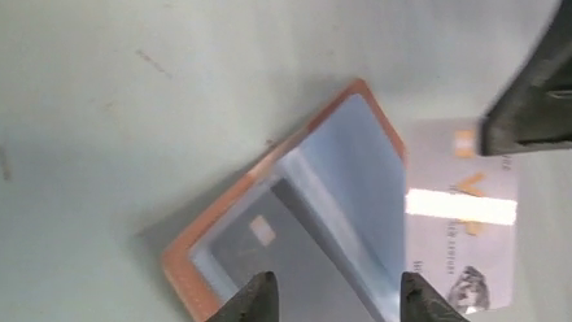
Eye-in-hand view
Relative to the white card located at (461, 185), is steering to the right a move toward or away from it?
toward
Which side of centre would the white card located at (461, 185) appear on in a copy of this photo wrongly mirrored left-to-right twice, right or left?
right
